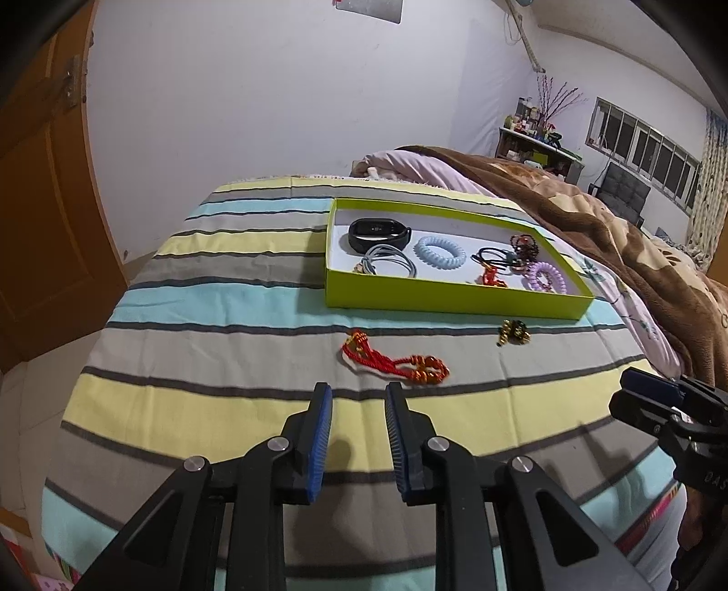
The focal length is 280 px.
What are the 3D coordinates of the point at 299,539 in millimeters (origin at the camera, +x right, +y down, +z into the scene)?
(-29, 106, 100)

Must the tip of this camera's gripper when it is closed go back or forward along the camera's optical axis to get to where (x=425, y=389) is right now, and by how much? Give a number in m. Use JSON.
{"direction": "forward", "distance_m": 0.042}

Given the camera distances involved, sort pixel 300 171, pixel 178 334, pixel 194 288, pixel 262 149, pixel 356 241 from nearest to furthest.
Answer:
pixel 178 334 → pixel 194 288 → pixel 356 241 → pixel 262 149 → pixel 300 171

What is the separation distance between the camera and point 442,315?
0.223 m

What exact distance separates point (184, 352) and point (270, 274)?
10.4 centimetres

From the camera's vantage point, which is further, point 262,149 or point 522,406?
point 262,149

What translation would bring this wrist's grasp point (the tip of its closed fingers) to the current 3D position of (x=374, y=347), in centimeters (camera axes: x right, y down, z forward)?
(1.0, -1.4, 6.3)

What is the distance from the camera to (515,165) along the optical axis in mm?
902

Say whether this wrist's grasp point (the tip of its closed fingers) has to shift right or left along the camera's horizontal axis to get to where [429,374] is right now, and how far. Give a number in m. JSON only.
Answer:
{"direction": "right", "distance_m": 0.044}

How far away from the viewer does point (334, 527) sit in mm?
107

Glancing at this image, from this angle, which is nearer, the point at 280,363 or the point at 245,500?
the point at 245,500

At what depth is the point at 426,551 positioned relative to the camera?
0.325 ft

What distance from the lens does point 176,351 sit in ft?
0.553

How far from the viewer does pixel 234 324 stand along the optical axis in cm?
19.3

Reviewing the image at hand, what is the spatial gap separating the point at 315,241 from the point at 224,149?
40.95 inches

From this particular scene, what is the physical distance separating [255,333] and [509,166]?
111.8 cm

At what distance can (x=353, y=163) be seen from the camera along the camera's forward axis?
134.2cm

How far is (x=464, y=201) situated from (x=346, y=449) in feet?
1.497

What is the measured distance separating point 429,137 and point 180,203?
1.500 metres

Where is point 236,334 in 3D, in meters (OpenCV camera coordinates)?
(-0.089, 0.012, 0.187)

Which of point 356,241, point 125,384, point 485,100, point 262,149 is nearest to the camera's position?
point 125,384

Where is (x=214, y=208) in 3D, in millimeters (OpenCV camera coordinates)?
(-207, -154, 336)

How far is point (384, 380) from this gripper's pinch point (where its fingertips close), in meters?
0.047

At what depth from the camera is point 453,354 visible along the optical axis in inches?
7.70

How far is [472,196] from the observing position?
46.9cm

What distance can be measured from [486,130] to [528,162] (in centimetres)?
45.7

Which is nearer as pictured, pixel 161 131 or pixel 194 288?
pixel 194 288
